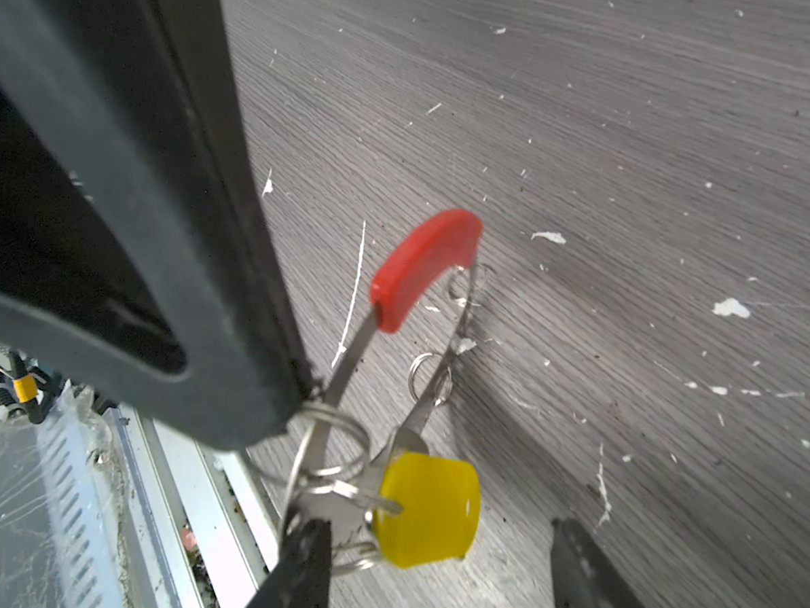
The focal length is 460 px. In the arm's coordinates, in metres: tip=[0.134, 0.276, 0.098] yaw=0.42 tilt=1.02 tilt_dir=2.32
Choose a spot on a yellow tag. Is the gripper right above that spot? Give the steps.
Yellow tag: pixel (430, 532)
Going straight down, the gripper lands at: (551, 533)
Offset right in the picture ≈ -0.007 m
Offset up in the picture ≈ 0.002 m
Picture right, in the arm's axes = (cos(yaw), sin(yaw)) = (cos(0.42), sin(0.42)) = (0.913, 0.408)
Picture up, in the arm's axes = (-sin(yaw), cos(yaw)) = (-0.408, 0.913)
Move = offset right × picture right + offset up × picture up = -0.007 × (0.913, 0.408) + 0.002 × (-0.408, 0.913) = (-0.007, -0.001) m
New position = tip + move = (0.134, 0.276) + (-0.007, -0.001) = (0.127, 0.275) m
Distance to move = √((-0.007)² + (-0.001)²) = 0.007 m
Lined up (within 0.02 m)? 0.007 < 0.02, so yes
